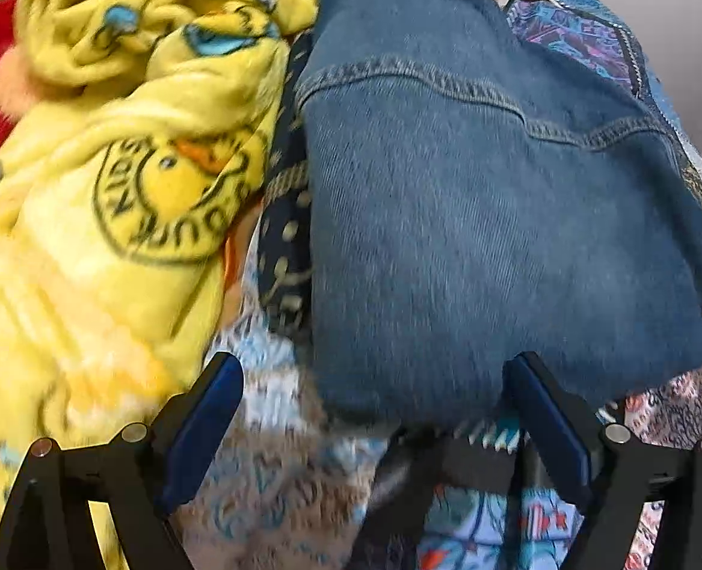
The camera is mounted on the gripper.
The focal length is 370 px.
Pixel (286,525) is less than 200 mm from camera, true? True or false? true
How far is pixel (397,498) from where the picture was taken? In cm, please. 15.4
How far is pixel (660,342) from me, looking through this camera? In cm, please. 11.7
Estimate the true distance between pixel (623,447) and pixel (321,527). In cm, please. 13.6
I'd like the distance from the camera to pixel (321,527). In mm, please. 145
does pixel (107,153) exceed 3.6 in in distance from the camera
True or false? true
